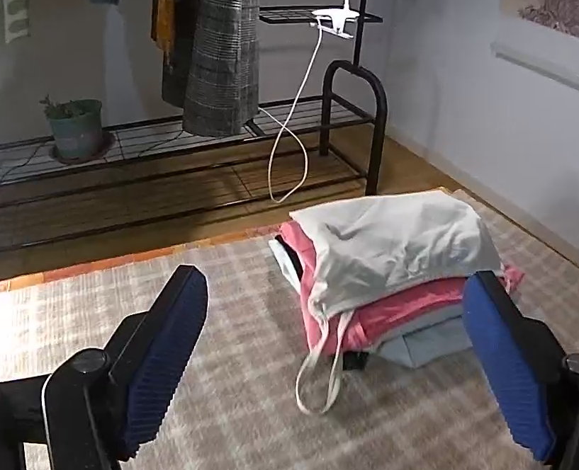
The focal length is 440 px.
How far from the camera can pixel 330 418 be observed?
402mm

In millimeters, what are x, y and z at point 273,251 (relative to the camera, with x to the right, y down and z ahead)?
(-22, 23, 606)

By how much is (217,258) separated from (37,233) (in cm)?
75.8

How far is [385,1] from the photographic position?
1.49 meters

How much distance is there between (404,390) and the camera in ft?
1.40

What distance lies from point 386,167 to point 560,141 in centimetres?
66.0

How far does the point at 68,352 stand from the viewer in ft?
1.46

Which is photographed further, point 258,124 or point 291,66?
point 291,66

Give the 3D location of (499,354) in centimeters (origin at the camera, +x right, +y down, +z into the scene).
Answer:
(5.2, 3.2, 9.9)

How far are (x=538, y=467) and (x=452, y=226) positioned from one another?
0.31 metres

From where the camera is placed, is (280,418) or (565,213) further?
(565,213)

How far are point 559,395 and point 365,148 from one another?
159.6cm

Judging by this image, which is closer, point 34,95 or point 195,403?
point 195,403

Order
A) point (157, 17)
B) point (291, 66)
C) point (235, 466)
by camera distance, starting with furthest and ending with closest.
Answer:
1. point (291, 66)
2. point (157, 17)
3. point (235, 466)

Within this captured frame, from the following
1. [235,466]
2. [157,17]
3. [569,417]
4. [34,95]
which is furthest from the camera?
[34,95]

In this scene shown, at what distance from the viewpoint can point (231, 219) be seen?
4.013 feet

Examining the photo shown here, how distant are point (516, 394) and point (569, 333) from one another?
50.7 centimetres

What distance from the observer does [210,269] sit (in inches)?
22.85

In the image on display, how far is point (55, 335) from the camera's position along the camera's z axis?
464 millimetres

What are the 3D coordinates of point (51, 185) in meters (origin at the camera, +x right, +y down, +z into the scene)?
(-0.774, -0.129, 1.262)

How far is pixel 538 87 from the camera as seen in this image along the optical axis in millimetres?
1022

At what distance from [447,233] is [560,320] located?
0.686 ft

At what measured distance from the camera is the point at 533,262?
0.60 metres
